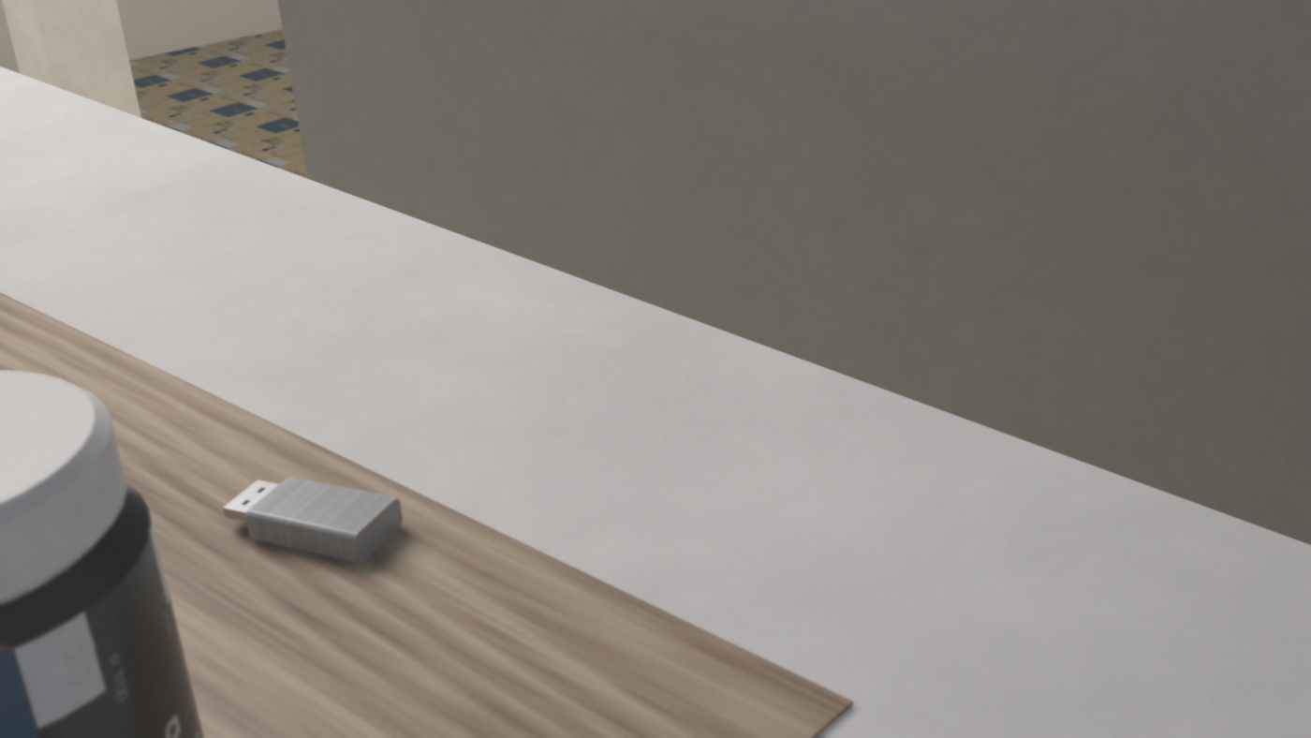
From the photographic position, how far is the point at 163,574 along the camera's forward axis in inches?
10.06

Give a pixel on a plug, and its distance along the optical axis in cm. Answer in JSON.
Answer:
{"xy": [316, 517], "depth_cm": 38.2}

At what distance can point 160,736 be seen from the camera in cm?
25.0

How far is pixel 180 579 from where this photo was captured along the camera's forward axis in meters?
0.377

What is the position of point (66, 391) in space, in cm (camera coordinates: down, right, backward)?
(0.3, -9.3, -25.0)

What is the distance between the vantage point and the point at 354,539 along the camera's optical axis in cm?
37.4

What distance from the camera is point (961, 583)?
14.07 inches

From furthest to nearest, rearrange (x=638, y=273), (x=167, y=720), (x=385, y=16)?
(x=385, y=16)
(x=638, y=273)
(x=167, y=720)

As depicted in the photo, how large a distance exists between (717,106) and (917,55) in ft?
0.422

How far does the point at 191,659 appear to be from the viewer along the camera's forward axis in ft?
1.141

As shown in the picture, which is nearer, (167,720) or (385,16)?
(167,720)

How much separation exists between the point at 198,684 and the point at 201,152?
1.236 feet

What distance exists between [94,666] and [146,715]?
0.053ft

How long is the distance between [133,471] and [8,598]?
0.676 ft

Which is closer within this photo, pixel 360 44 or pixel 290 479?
pixel 290 479

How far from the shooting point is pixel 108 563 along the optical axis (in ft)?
0.779

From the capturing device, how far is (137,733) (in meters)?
0.245

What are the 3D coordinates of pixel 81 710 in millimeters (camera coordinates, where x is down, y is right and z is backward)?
(50, -85, -234)
